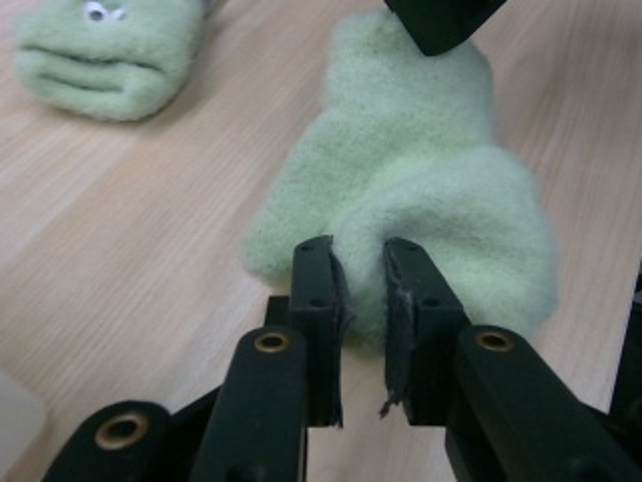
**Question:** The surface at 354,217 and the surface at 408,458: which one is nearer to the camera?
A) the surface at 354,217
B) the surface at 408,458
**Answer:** A) the surface at 354,217

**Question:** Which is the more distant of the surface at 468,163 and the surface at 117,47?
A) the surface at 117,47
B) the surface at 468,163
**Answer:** A) the surface at 117,47

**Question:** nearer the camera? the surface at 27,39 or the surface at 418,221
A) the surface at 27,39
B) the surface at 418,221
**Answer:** B) the surface at 418,221

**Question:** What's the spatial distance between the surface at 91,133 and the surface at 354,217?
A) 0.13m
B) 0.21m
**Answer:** A) 0.13m

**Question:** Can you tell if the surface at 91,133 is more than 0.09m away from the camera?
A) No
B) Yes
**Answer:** B) Yes

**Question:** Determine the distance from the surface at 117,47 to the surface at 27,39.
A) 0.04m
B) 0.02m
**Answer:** A) 0.04m

